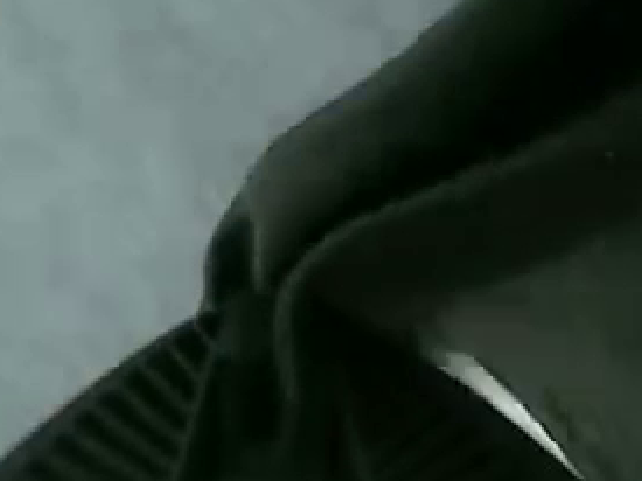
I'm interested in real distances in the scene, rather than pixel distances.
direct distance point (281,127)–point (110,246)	6.0 centimetres
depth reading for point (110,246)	28.4 centimetres
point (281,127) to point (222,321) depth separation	13.2 centimetres
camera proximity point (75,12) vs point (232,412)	point (232,412)
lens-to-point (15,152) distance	30.2 centimetres
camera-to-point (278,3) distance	26.2 centimetres
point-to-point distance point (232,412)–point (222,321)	1.2 centimetres
